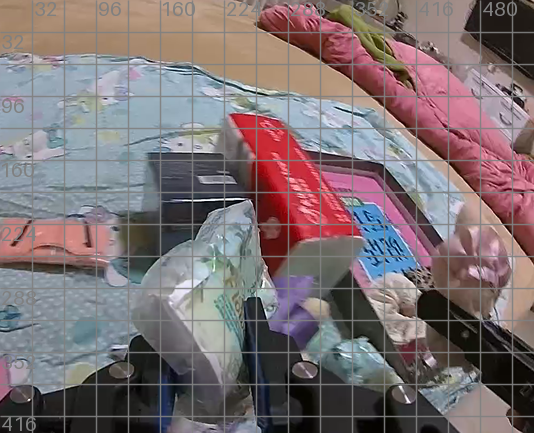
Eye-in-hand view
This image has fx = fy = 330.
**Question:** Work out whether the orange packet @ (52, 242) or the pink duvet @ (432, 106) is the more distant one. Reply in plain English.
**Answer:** Farther: the pink duvet

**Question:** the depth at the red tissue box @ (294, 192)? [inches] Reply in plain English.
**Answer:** 10.2 inches, roughly.

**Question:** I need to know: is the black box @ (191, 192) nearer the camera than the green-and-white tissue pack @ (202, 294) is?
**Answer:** no

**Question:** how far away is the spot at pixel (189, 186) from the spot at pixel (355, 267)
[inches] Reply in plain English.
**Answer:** Approximately 8.0 inches.

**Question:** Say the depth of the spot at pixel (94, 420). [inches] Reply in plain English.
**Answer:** Roughly 2.1 inches.

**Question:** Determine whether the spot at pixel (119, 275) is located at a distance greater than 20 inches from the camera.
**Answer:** no

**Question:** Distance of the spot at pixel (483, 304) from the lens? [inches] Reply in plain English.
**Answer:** I'd say 6.5 inches.

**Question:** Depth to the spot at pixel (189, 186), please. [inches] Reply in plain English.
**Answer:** Estimated at 9.9 inches.

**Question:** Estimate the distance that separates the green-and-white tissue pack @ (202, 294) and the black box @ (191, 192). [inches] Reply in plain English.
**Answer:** It comes to 6.8 inches.

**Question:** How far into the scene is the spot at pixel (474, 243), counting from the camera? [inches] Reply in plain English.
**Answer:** About 6.8 inches.

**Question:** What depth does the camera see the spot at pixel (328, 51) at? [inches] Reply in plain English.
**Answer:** 40.8 inches or so.

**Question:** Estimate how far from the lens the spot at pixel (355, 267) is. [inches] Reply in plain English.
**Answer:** Close to 13.8 inches.

